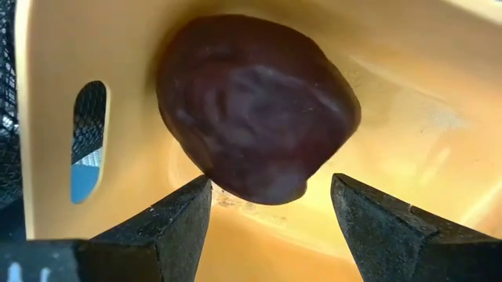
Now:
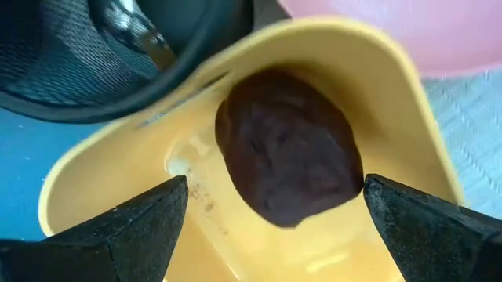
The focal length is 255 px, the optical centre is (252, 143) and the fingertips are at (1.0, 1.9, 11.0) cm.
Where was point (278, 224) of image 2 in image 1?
[278, 203]
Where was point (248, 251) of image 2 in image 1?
[317, 219]
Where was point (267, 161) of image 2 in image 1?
[219, 139]
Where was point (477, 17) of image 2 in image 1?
out of view
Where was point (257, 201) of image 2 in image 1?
[238, 189]
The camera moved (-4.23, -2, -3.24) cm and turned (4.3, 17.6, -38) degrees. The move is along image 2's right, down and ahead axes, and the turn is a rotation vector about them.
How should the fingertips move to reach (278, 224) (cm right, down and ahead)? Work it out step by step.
In image 1: (278, 203)
Lens distortion: small
With the camera's turn undone = (278, 203) rotated by (-4.3, -17.6, 38) degrees = (152, 202)
Parallax in x = 152 − 278 = -126 px
Pixels from centre = 152 − 252 = -100 px
Depth = (focal length × move right − pixels from centre × move ahead) ÷ parallax = (255 × (-4.23) − (-100) × (-3.24)) ÷ (-126) = (-1078.65 − 324) ÷ (-126) = -1402.65 ÷ (-126) = 11.1 cm
Right of the camera = (x − centre x) × depth ÷ focal length = (278 − 252) × 11.1 ÷ 255 = 1.1 cm
Down from the camera = (y − centre y) × depth ÷ focal length = (224 − 143) × 11.1 ÷ 255 = 3.5 cm
Offset = (right, down, depth) − fingertips = (1.1, 3.5, 11.1) − (1.0, 1.9, 11.0) = (0.1, 1.6, 0.1) cm
Would the fingertips close on that exact spot? maybe
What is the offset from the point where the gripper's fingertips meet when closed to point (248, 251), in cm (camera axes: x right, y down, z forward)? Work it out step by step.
In image 1: (317, 219)
Lens distortion: small
With the camera's turn undone = (317, 219) rotated by (-4.3, -17.6, 38) degrees = (175, 239)
Parallax in x = 175 − 248 = -73 px
Pixels from centre = 175 − 252 = -77 px
Depth = (focal length × move right − pixels from centre × move ahead) ÷ parallax = (255 × (-4.23) − (-77) × (-3.24)) ÷ (-73) = (-1078.65 − 249.48) ÷ (-73) = -1328.13 ÷ (-73) = 18.2 cm
Right of the camera = (x − centre x) × depth ÷ focal length = (248 − 252) × 18.2 ÷ 255 = -0.3 cm
Down from the camera = (y − centre y) × depth ÷ focal length = (251 − 143) × 18.2 ÷ 255 = 7.7 cm
Offset = (right, down, depth) − fingertips = (-0.3, 7.7, 18.2) − (1.0, 1.9, 11.0) = (-1.3, 5.8, 7.2) cm
Would the fingertips close on that exact spot? no
